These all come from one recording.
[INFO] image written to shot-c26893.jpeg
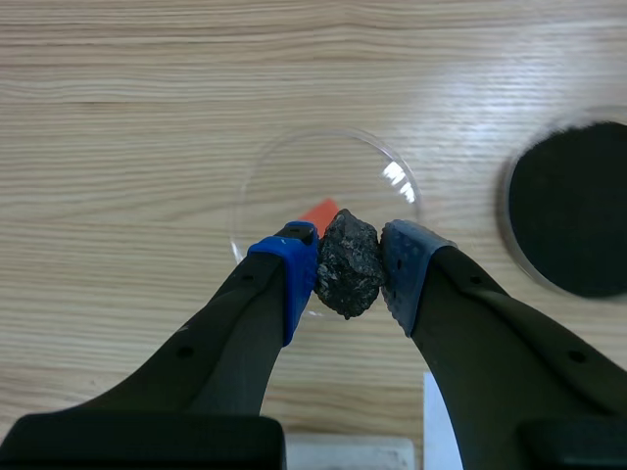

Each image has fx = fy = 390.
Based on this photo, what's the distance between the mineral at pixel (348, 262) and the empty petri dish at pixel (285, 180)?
7.2 cm
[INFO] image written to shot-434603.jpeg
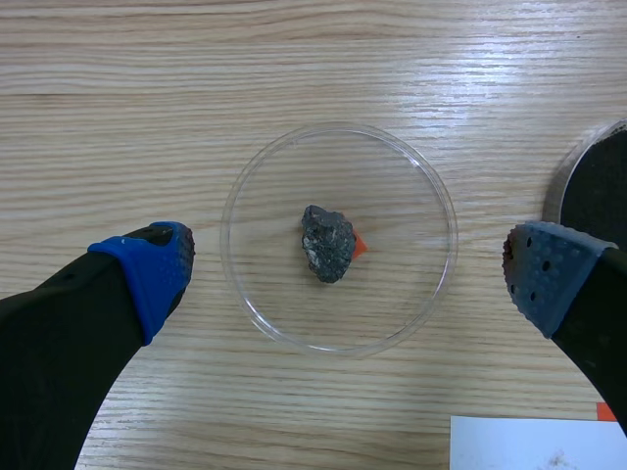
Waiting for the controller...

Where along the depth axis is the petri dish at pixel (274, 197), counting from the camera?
15.9 cm
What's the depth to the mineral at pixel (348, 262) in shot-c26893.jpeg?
13.6 cm
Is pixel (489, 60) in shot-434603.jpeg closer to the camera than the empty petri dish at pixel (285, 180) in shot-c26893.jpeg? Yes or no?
Yes
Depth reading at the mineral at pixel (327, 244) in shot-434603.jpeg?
14.2 cm
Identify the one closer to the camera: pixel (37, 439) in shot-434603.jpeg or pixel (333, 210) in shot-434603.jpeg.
Pixel (37, 439) in shot-434603.jpeg
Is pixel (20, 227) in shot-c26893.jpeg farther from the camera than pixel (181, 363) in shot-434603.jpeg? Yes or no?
Yes
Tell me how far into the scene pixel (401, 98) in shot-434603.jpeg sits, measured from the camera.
15.4 cm
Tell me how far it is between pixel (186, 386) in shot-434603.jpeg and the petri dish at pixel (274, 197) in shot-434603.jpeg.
8.9 cm
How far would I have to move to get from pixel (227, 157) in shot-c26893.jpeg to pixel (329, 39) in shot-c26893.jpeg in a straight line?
7.9 cm
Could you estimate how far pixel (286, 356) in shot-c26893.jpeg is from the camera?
18.3 cm
